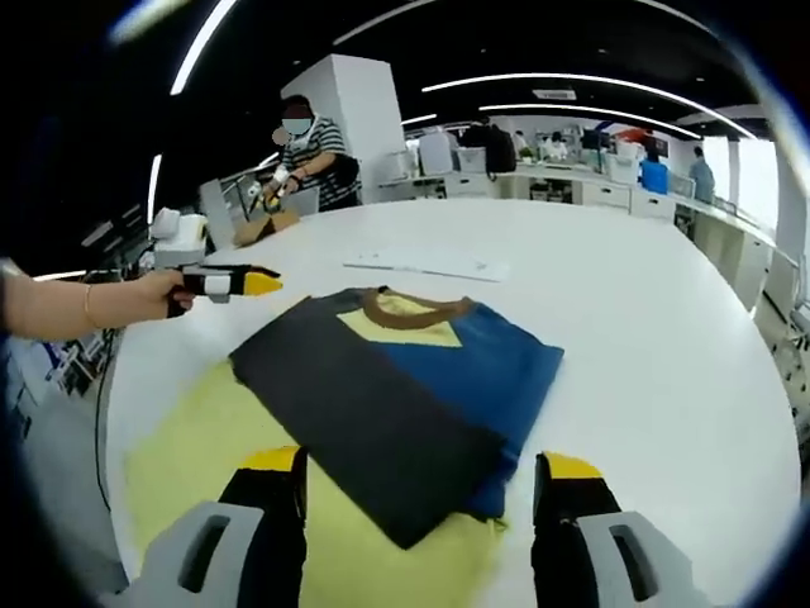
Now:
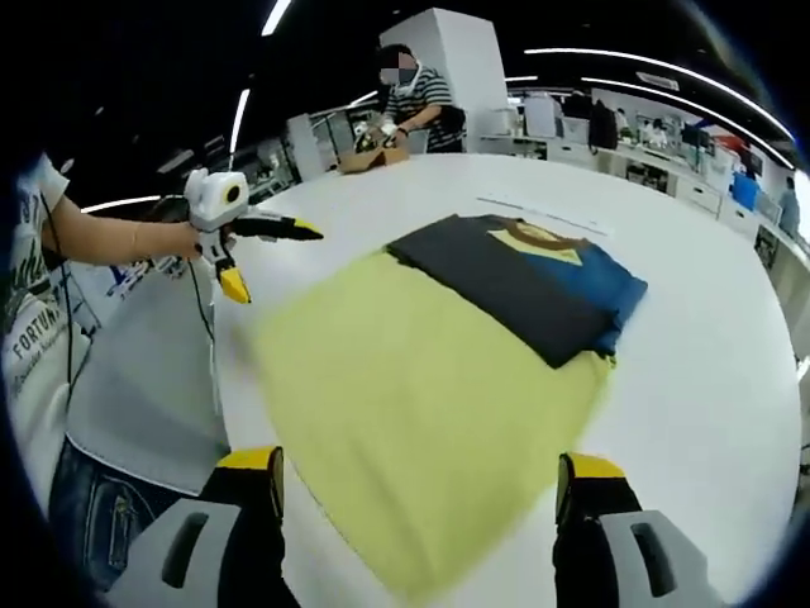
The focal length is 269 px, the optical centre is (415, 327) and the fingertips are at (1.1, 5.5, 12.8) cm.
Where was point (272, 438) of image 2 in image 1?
out of view
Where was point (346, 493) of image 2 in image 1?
out of view
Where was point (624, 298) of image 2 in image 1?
[524, 397]
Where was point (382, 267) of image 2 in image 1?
[219, 391]
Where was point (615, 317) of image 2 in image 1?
[504, 444]
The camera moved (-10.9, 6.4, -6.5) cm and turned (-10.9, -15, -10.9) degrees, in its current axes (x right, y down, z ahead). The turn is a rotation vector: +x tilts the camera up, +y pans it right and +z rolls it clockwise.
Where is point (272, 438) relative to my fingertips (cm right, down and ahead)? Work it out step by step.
Match in image 1: out of view, so can't triangulate
Estimated depth ≈ 19.2 cm
Right of the camera ≈ -12.2 cm
Down from the camera ≈ 9.5 cm
Offset = (right, down, depth) - fingertips = (-12.2, 9.5, 19.2) - (1.1, 5.5, 12.8) = (-13.3, 4.0, 6.4) cm
Would the fingertips close on that exact spot? no
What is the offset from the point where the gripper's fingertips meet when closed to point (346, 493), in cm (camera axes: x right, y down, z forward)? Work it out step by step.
Match in image 1: out of view, so can't triangulate
Estimated depth ≈ 14.9 cm
Right of the camera ≈ -4.6 cm
Down from the camera ≈ 10.9 cm
Offset = (right, down, depth) - fingertips = (-4.6, 10.9, 14.9) - (1.1, 5.5, 12.8) = (-5.7, 5.4, 2.1) cm
Would the fingertips close on that exact spot? no
